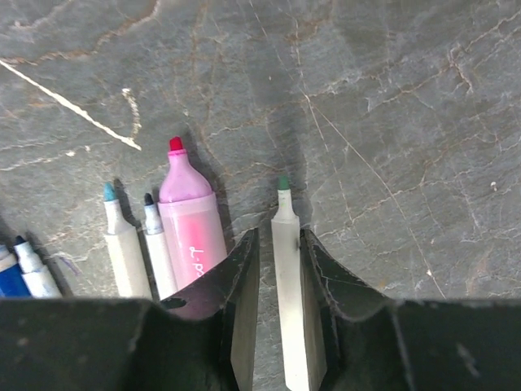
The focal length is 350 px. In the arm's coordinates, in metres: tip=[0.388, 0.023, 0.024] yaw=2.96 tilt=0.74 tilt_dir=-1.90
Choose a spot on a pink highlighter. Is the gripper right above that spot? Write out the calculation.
Pink highlighter: pixel (188, 209)
Spot straight below the gripper: (278, 231)
Error right in the image ≈ -0.037 m
Error up in the image ≈ 0.013 m
Image right, in the arm's axes = (cos(yaw), sin(yaw)) = (cos(2.96), sin(2.96)) = (-0.984, 0.181)
Image up, in the arm's axes = (-sin(yaw), cos(yaw)) = (-0.181, -0.984)
Move = error right × image right + error up × image up = -0.037 × (-0.984, 0.181) + 0.013 × (-0.181, -0.984) = (0.034, -0.019) m
Target = tip + move = (0.388, 0.023) + (0.034, -0.019) = (0.422, 0.004) m
Distance to move = √(0.034² + (-0.019)²) = 0.039 m
Lined up (within 0.02 m)? 0.039 ≥ 0.02, so no
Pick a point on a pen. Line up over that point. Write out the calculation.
Pen: pixel (121, 238)
Spot straight below the gripper: (278, 231)
Error right in the image ≈ -0.065 m
Error up in the image ≈ 0.000 m
Image right, in the arm's axes = (cos(yaw), sin(yaw)) = (cos(2.96), sin(2.96)) = (-0.984, 0.181)
Image up, in the arm's axes = (-sin(yaw), cos(yaw)) = (-0.181, -0.984)
Move = error right × image right + error up × image up = -0.065 × (-0.984, 0.181) + 0.000 × (-0.181, -0.984) = (0.064, -0.012) m
Target = tip + move = (0.388, 0.023) + (0.064, -0.012) = (0.452, 0.011) m
Distance to move = √(0.064² + (-0.012)²) = 0.065 m
Already lined up (within 0.02 m)? 0.065 ≥ 0.02, so no
